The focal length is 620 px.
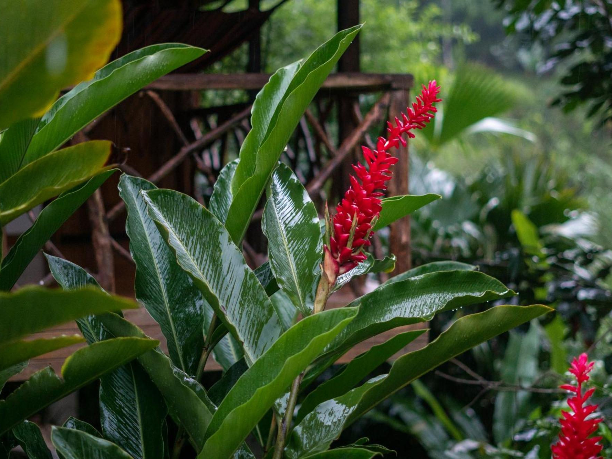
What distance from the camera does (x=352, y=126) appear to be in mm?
2784

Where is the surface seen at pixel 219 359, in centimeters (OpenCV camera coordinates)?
(-18, 26, 127)

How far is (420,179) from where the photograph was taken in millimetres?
4843

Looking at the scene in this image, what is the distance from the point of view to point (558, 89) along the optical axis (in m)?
18.0

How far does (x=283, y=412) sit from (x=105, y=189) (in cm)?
289

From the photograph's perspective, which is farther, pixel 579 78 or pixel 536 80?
pixel 536 80

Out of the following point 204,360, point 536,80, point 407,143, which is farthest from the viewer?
point 536,80

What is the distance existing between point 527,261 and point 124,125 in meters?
2.16

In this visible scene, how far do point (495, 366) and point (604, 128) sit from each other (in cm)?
193

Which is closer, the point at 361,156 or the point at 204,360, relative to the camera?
the point at 204,360

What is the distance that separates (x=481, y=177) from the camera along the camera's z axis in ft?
15.3

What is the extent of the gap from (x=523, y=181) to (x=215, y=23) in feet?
9.24

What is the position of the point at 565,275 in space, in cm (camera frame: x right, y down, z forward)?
(118, 21, 285)

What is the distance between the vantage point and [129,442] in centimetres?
102

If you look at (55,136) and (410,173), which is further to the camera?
(410,173)

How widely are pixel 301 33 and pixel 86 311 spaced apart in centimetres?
785

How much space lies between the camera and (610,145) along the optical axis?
2954 mm

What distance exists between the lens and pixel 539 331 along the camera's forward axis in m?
4.39

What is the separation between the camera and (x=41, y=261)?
355cm

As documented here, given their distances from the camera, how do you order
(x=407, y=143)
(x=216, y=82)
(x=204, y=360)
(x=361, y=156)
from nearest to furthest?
1. (x=204, y=360)
2. (x=407, y=143)
3. (x=216, y=82)
4. (x=361, y=156)

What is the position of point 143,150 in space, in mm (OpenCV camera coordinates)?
(-917, -443, 3506)

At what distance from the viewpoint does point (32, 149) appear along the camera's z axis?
100 centimetres

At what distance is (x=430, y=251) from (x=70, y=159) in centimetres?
341
